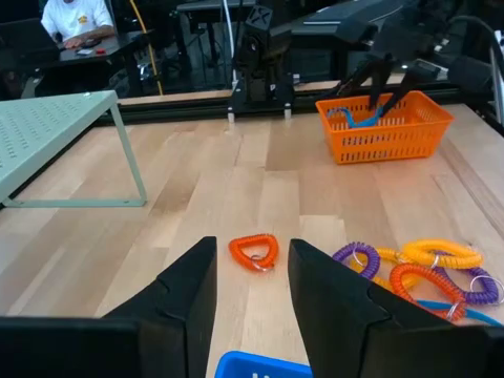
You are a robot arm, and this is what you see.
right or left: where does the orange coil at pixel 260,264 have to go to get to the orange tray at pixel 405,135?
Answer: right
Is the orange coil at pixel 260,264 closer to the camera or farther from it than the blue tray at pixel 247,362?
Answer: farther
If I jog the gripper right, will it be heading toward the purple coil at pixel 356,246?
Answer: yep
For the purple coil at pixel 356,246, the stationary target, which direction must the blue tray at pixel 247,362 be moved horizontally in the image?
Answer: right
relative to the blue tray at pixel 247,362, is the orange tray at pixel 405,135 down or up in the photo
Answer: up
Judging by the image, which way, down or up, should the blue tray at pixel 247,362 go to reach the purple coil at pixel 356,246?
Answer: up
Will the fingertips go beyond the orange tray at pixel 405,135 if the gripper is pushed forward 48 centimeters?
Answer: yep
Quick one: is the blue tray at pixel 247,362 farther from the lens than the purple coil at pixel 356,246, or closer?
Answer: closer
